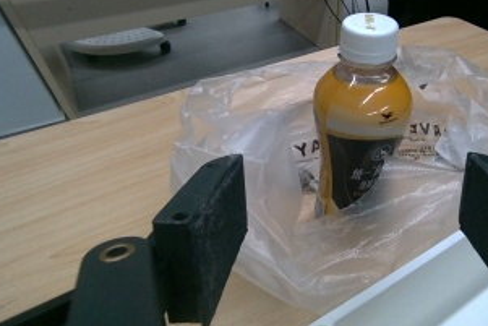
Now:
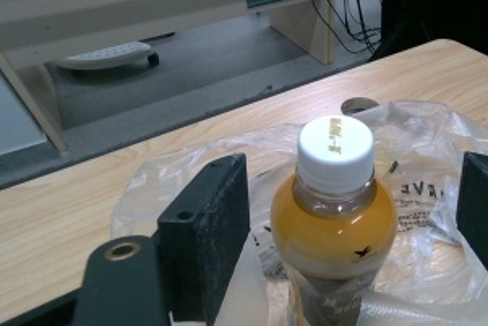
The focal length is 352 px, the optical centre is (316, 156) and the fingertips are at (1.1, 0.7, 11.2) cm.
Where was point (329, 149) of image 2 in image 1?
[366, 28]
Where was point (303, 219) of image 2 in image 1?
[342, 89]
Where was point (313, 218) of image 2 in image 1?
[350, 87]
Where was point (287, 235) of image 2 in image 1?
[329, 106]
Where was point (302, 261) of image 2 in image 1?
[339, 125]
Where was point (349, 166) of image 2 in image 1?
[381, 39]
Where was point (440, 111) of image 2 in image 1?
[445, 55]
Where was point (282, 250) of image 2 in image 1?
[324, 124]
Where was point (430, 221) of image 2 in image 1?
[435, 152]
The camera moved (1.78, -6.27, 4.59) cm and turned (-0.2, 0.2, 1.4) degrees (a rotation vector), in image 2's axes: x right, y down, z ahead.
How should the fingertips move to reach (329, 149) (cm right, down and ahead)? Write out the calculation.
In image 1: (366, 28)
Lens distortion: small
Corrected for the turn = (366, 28) rotated by (0.2, -0.2, -1.4) degrees = (362, 25)
Shift in y = 25 - 149 = -124 px
Pixels from centre = 25 - 156 = -131 px
Depth = (focal length * move down - pixels from centre * move ahead) / shift = (352 * (-6.27) - (-131) * 4.59) / (-124) = (-2207.04 - (-601.29)) / (-124) = -1605.75 / (-124) = 12.9 cm
Right of the camera = (x - centre x) * depth / focal length = (329 - 316) * 12.9 / 352 = 0.5 cm
Down from the camera = (y - centre y) * depth / focal length = (149 - 156) * 12.9 / 352 = -0.3 cm
From the fingertips = (right, down, depth) - fingertips = (0.5, -0.3, 12.9) - (1.1, 0.7, 11.2) = (-0.6, -1.0, 1.7) cm
Between the fingers? no
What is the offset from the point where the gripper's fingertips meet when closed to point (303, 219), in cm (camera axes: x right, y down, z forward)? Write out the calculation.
In image 1: (342, 89)
Lens distortion: small
Corrected for the turn = (342, 89) rotated by (0.2, -0.2, -1.4) degrees = (339, 87)
Shift in y = 87 - 219 = -132 px
Pixels from centre = 87 - 156 = -69 px
Depth = (focal length * move down - pixels from centre * move ahead) / shift = (352 * (-6.27) - (-69) * 4.59) / (-132) = (-2207.04 - (-316.71)) / (-132) = -1890.33 / (-132) = 14.3 cm
Right of the camera = (x - centre x) * depth / focal length = (303 - 316) * 14.3 / 352 = -0.5 cm
Down from the camera = (y - centre y) * depth / focal length = (219 - 156) * 14.3 / 352 = 2.6 cm
From the fingertips = (right, down, depth) - fingertips = (-0.5, 2.6, 14.3) - (1.1, 0.7, 11.2) = (-1.6, 1.9, 3.1) cm
Between the fingers? no
